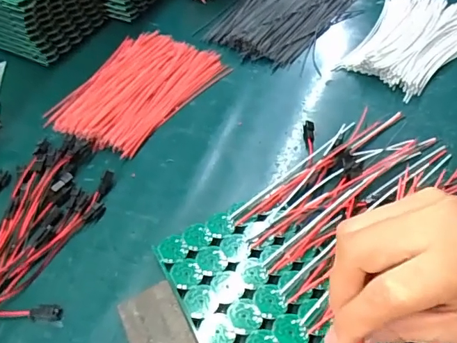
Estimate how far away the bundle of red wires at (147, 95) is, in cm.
42.9
